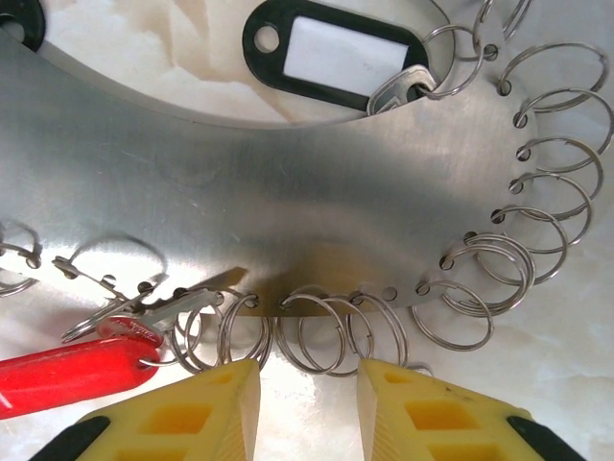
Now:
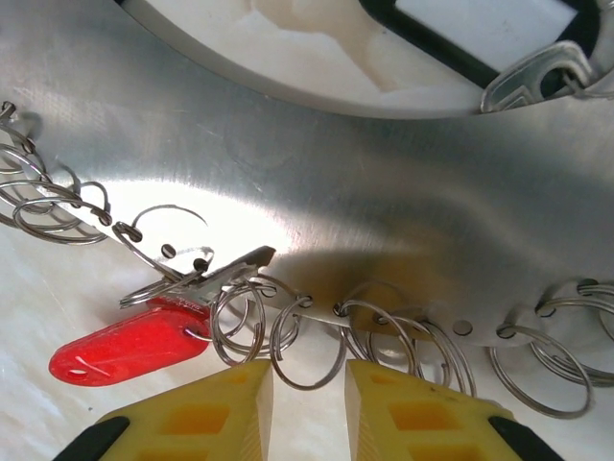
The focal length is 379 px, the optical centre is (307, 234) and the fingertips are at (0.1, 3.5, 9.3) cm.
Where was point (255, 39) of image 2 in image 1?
[181, 88]
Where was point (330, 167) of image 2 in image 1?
[256, 176]
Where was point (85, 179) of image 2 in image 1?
[11, 223]
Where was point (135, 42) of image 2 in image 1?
[58, 86]
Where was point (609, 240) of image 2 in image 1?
[477, 200]
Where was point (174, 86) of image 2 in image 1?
[102, 122]
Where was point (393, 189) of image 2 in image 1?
[312, 187]
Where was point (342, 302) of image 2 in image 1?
[284, 295]
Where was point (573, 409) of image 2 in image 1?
[478, 340]
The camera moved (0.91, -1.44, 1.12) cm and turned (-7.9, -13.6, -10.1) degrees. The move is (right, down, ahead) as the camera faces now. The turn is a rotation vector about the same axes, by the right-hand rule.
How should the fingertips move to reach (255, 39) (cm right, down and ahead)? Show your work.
Match in image 1: (181, 88)
Lens distortion: small
Corrected for the turn = (181, 88) rotated by (7.9, 13.6, 10.1) degrees = (302, 19)
Shift in x = 302 - 255 = 47 px
Pixels from centre = 302 - 307 = -5 px
Depth = (focal length * move right - pixels from centre * move ahead) / shift = (379 * 0.91 - (-5) * 1.12) / 47 = (344.89 - (-5.6)) / 47 = 350.49 / 47 = 7.5 cm
Right of the camera = (x - centre x) * depth / focal length = (255 - 307) * 7.5 / 379 = -1.0 cm
Down from the camera = (y - centre y) * depth / focal length = (39 - 234) * 7.5 / 379 = -3.9 cm
From the fingertips = (right, down, depth) - fingertips = (-1.0, -3.9, 7.5) - (0.1, 3.5, 9.3) = (-1.1, -7.4, -1.8) cm
Is that point where the fingertips would close? no
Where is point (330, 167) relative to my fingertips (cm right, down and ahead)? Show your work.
Match in image 1: (256, 176)
Lens distortion: small
Corrected for the turn = (256, 176) rotated by (7.9, 13.6, 10.1) degrees = (362, 121)
Shift in y = 121 - 167 = -46 px
Pixels from centre = 121 - 234 = -113 px
Depth = (focal length * move down - pixels from centre * move ahead) / shift = (379 * (-1.44) - (-113) * 1.12) / (-46) = (-545.76 - (-126.56)) / (-46) = -419.2 / (-46) = 9.1 cm
Right of the camera = (x - centre x) * depth / focal length = (330 - 307) * 9.1 / 379 = 0.6 cm
Down from the camera = (y - centre y) * depth / focal length = (167 - 234) * 9.1 / 379 = -1.6 cm
From the fingertips = (right, down, depth) - fingertips = (0.6, -1.6, 9.1) - (0.1, 3.5, 9.3) = (0.5, -5.1, -0.2) cm
Is that point where the fingertips would close? no
